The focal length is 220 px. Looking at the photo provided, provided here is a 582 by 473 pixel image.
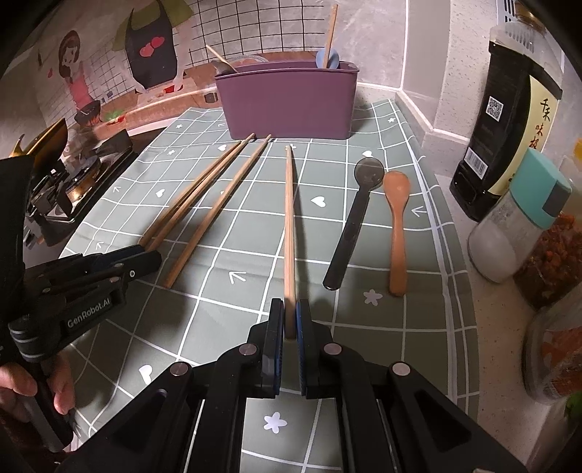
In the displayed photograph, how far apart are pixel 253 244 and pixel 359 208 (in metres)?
0.102

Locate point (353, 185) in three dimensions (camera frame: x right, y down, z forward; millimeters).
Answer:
(66, -65, 222)

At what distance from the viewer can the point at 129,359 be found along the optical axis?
0.416 feet

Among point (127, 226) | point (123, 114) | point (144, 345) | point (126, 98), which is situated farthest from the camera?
point (123, 114)

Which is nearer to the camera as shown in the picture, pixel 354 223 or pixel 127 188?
pixel 354 223

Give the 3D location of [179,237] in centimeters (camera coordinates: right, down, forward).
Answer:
(-10.6, -1.0, 19.6)

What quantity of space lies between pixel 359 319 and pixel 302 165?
182 mm

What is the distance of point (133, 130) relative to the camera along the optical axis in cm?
44.9

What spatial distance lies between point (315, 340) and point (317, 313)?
0.058 metres

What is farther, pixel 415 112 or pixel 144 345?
pixel 415 112

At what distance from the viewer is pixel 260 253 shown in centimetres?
17.9

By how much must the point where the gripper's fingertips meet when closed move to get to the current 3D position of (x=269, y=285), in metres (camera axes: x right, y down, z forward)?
(-0.016, -0.010, 0.032)

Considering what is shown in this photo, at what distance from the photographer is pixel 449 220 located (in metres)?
0.163

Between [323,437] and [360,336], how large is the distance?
0.070 m

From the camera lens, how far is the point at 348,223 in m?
0.189

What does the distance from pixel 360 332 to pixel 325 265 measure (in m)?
0.057

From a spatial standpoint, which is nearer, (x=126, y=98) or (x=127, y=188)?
(x=127, y=188)

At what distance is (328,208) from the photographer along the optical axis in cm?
20.4

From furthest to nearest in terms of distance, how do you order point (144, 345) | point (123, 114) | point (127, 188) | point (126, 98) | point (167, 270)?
point (123, 114) → point (126, 98) → point (127, 188) → point (167, 270) → point (144, 345)

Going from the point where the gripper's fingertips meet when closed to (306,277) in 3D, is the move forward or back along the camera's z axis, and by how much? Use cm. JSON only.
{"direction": "forward", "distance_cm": 3.3}

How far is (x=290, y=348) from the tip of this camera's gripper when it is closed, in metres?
0.027

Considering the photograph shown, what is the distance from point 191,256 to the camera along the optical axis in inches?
7.14

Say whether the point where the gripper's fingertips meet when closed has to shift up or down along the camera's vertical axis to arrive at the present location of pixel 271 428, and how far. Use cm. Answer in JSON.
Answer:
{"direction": "down", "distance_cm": 7.2}

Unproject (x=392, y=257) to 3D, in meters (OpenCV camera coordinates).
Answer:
(0.079, 0.007, 0.161)

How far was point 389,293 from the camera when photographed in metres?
0.147

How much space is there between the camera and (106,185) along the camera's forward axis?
279mm

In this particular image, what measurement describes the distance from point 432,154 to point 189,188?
11.60 inches
